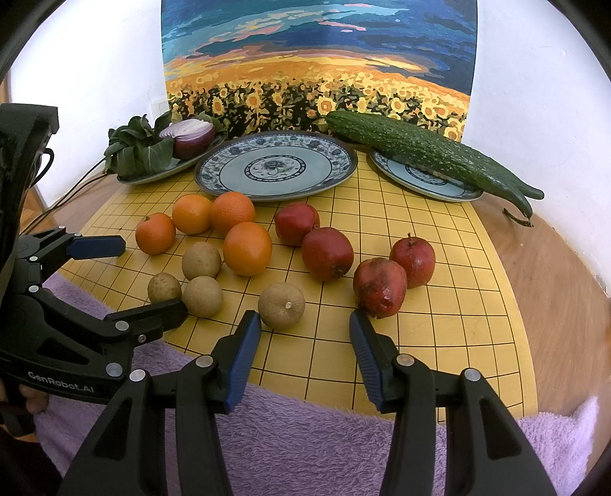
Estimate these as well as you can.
Point x=122, y=157 sits 20.2 centimetres from the camera.
From the look of it, point x=126, y=340 is 7.6 centimetres from the camera.
Comparing point x=493, y=270 and point x=343, y=148, the more distant object is point x=343, y=148.
The z-distance from the camera to point x=444, y=332 is 11.9 centimetres.
From the look of it, point x=241, y=303 is 13.6 centimetres from the camera.
